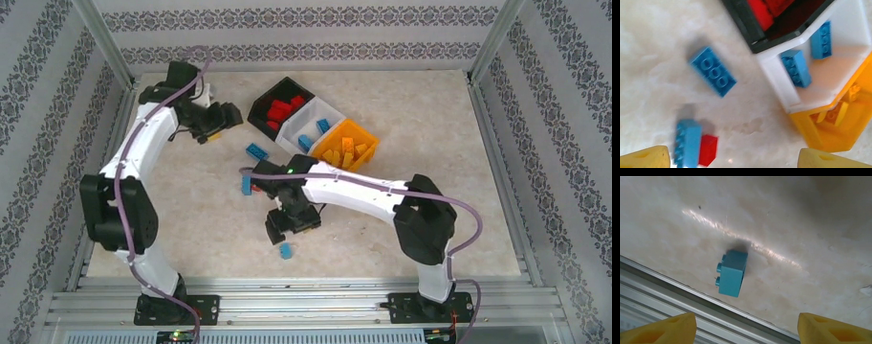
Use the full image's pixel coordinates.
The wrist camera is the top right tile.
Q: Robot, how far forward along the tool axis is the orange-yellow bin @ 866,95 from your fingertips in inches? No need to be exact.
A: around 11 inches
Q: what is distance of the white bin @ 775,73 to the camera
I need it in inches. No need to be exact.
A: around 11 inches
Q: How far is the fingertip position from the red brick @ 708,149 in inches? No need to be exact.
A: around 6 inches
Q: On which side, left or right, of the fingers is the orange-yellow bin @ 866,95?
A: right
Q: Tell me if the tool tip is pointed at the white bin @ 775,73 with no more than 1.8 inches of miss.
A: no
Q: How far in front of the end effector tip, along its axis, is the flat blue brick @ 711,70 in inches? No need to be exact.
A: around 6 inches
